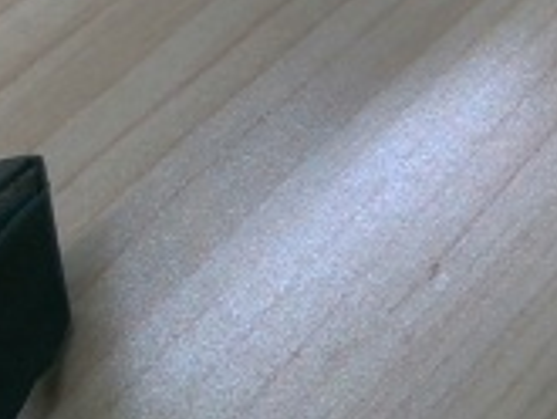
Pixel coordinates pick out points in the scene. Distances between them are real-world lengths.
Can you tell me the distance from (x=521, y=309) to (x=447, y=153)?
0.024 metres

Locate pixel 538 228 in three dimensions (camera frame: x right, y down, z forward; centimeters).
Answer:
(3.6, 0.3, 9.7)

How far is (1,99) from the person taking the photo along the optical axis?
0.372 feet

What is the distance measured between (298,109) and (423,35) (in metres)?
0.023

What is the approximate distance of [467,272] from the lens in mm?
96

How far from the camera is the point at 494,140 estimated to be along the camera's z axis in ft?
0.338

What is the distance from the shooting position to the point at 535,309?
0.093 meters

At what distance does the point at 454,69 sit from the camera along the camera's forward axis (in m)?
0.108

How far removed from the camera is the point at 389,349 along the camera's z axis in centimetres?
9.4

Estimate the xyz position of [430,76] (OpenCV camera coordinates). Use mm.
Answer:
(23, -20, 108)

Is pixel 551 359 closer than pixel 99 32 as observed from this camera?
Yes

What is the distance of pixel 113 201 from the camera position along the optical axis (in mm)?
106

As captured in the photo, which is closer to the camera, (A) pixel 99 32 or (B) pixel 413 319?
(B) pixel 413 319

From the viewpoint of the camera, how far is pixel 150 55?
11.4 centimetres

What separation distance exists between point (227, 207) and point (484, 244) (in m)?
0.036

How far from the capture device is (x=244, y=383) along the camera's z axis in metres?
0.094

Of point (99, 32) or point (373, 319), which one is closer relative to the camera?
point (373, 319)

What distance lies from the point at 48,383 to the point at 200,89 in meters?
0.046

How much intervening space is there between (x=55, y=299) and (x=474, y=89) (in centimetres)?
6.4

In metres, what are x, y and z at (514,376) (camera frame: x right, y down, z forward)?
(0.030, 0.021, 0.091)

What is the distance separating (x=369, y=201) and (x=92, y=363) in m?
0.042
